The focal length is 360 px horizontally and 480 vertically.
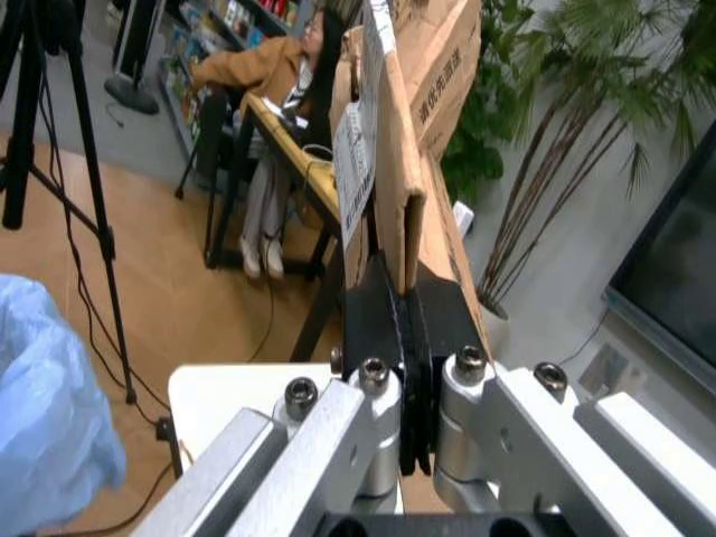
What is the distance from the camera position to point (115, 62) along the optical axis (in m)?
3.192

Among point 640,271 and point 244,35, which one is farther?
point 244,35

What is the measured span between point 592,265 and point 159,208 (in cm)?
266.2

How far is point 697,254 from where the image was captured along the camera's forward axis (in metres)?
1.819

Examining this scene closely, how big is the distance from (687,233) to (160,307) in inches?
102.93

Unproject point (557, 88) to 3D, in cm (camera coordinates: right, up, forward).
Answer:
(131.9, 88.6, 235.5)

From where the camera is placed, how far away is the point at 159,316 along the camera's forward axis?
1.580m

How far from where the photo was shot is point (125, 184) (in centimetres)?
212.3

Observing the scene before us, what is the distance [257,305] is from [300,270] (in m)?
0.538

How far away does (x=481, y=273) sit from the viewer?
275.7cm

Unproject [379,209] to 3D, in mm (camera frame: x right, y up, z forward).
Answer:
(9, 17, 135)

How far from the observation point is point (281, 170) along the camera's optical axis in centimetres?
193.1

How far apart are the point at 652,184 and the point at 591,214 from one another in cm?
32.4

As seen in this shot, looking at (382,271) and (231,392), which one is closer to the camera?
(382,271)

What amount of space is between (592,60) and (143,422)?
255.2cm

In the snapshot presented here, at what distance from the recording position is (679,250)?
1869 millimetres

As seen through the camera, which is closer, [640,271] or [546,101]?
[640,271]

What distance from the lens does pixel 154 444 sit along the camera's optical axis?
46.71 inches

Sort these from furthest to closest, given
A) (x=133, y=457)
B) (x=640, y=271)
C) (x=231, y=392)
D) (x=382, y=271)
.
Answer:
(x=640, y=271) > (x=133, y=457) > (x=231, y=392) > (x=382, y=271)

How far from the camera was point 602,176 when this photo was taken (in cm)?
226.2

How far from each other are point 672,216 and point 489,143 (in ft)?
3.828

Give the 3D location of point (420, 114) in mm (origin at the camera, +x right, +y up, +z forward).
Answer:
(31, 56, 174)

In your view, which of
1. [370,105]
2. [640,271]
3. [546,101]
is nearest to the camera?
[370,105]
